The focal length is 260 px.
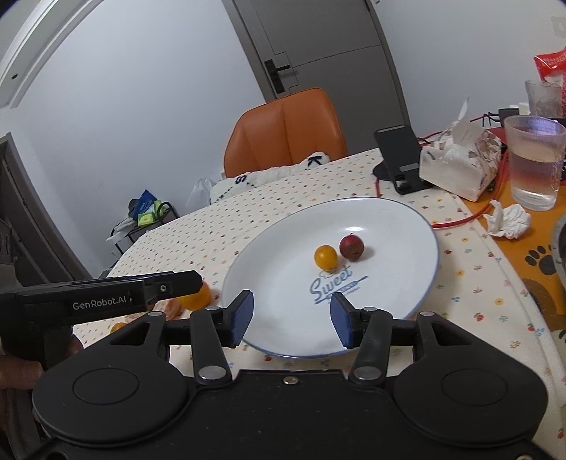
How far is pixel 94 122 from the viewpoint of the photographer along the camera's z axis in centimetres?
156.1

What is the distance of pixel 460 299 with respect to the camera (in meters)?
0.179

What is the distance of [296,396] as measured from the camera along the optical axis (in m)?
0.050

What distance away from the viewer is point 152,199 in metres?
1.892

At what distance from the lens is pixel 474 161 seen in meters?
0.250

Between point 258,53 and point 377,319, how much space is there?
5.727 feet

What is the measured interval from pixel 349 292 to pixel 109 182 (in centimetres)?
233.3

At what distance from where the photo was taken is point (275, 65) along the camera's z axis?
141.1 centimetres

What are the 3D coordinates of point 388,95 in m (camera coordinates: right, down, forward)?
(0.636, -0.915, 1.480)

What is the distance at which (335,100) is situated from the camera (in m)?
1.527

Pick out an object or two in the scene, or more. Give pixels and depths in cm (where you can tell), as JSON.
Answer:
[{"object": "white plate", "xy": [406, 226], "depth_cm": 24.0}, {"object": "small orange fruit", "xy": [325, 257], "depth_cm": 25.9}, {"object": "tangerine", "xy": [195, 297]}, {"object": "dark red fruit", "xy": [351, 247], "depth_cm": 25.4}]

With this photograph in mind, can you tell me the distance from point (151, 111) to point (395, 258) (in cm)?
194.9

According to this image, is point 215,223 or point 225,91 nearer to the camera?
point 215,223

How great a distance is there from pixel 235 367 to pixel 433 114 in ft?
4.794

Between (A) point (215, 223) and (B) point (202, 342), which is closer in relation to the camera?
(B) point (202, 342)

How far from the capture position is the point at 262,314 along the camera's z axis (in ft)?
0.800

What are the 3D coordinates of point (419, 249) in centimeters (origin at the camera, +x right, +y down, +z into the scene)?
(11.2, 1.3, 21.1)

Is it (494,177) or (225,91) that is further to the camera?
(225,91)
